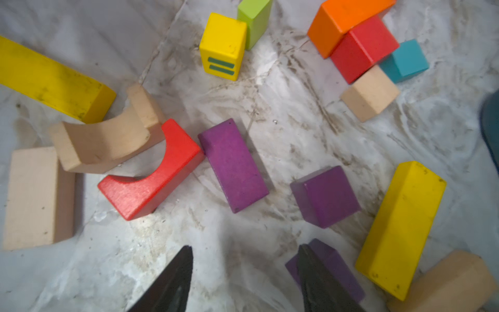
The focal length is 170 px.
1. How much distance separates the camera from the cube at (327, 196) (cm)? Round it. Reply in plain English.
The cube at (327, 196) sits 11 cm from the camera.
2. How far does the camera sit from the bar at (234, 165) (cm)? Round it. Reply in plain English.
The distance from the camera to the bar at (234, 165) is 12 cm.
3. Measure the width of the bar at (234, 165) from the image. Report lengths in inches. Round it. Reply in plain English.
Measured across, the bar at (234, 165) comes to 1 in.
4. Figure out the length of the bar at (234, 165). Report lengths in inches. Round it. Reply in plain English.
The longest measurement of the bar at (234, 165) is around 2 in.
